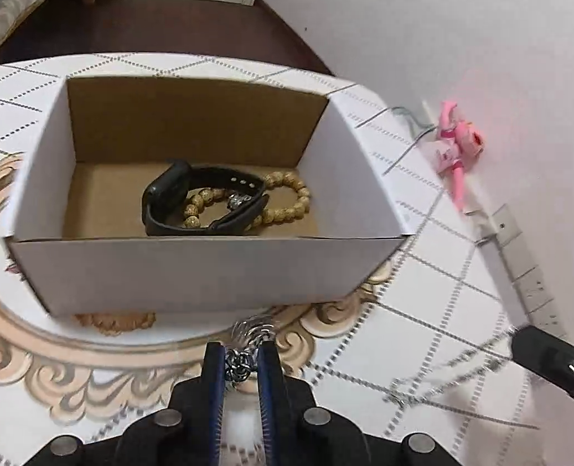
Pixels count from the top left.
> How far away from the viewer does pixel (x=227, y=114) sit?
8.2 inches
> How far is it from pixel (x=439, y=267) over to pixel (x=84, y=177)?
10.9 inches
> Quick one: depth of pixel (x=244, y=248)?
5.1 inches
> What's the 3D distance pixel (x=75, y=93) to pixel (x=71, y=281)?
4.6 inches
